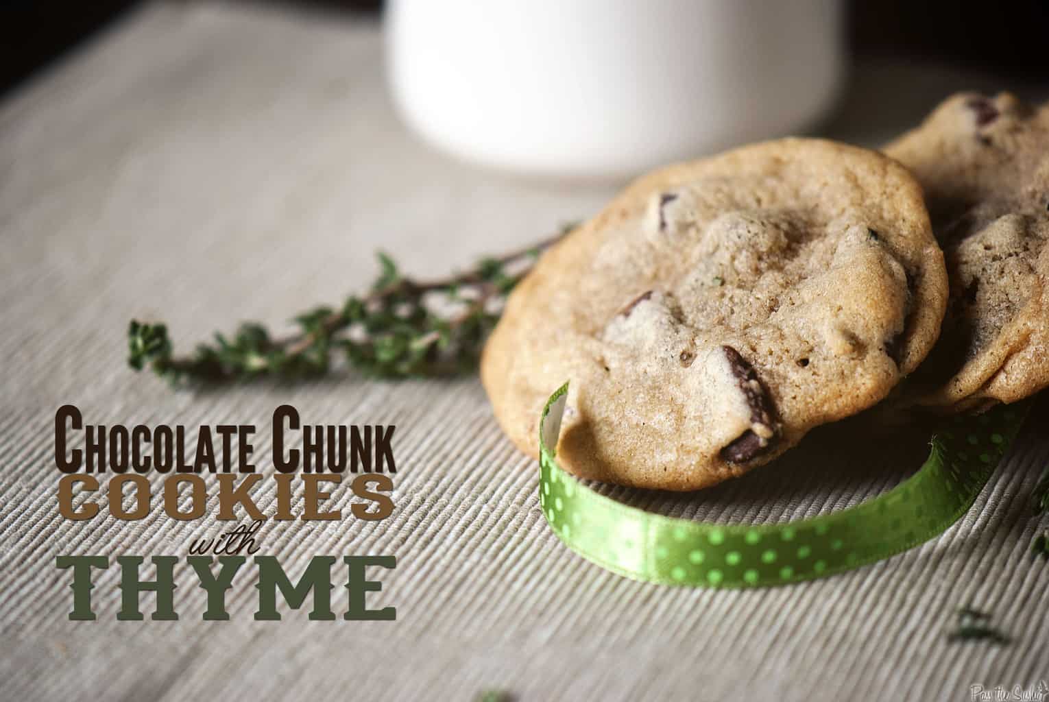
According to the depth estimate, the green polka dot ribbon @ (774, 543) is 27cm from the camera.
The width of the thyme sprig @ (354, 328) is 2cm.
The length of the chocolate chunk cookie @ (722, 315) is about 8cm.
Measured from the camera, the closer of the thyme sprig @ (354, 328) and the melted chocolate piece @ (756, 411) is the melted chocolate piece.
